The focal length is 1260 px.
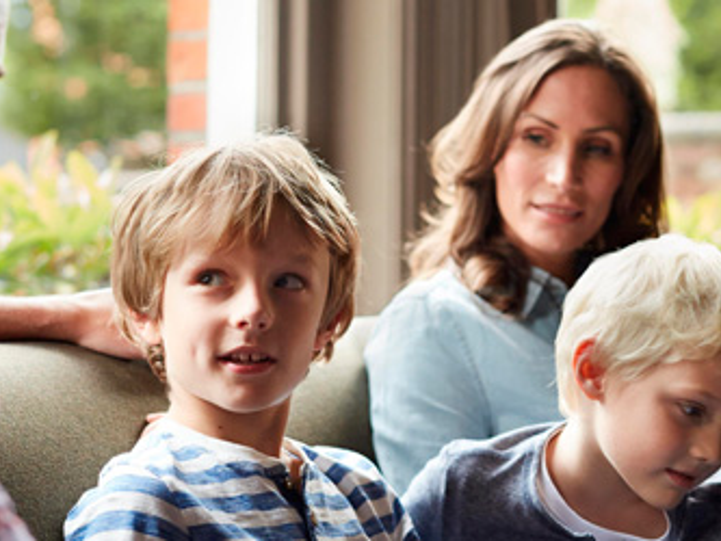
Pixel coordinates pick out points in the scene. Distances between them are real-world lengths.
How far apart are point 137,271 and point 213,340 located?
0.12 metres

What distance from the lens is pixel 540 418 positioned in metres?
1.78

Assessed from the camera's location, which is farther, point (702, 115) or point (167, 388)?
point (702, 115)

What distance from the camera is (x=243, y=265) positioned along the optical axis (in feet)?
4.04

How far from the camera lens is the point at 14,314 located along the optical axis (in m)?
1.48

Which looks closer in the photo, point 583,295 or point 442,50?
point 583,295

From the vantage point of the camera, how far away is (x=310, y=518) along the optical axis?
1247 millimetres

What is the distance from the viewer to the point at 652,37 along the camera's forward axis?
3166mm

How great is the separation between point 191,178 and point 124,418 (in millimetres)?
319

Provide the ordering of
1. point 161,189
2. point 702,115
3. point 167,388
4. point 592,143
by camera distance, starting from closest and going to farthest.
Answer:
point 161,189
point 167,388
point 592,143
point 702,115

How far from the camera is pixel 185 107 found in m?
2.70

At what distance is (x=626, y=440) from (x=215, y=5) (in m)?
1.53

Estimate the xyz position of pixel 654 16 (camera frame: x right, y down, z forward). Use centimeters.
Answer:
(73, -63, 311)

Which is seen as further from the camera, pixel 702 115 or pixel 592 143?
pixel 702 115

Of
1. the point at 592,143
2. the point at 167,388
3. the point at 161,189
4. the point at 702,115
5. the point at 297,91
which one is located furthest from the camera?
the point at 702,115

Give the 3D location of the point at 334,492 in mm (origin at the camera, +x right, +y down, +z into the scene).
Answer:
(-27, 230, 1302)

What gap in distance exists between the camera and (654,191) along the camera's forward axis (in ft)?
6.70

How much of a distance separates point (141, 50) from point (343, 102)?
1.07 m

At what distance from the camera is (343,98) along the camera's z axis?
2.56m

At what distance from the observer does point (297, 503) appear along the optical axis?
4.17ft

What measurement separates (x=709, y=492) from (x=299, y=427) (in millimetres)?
520

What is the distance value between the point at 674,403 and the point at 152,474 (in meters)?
0.56

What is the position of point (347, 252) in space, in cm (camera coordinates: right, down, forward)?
(-1, -2, 135)
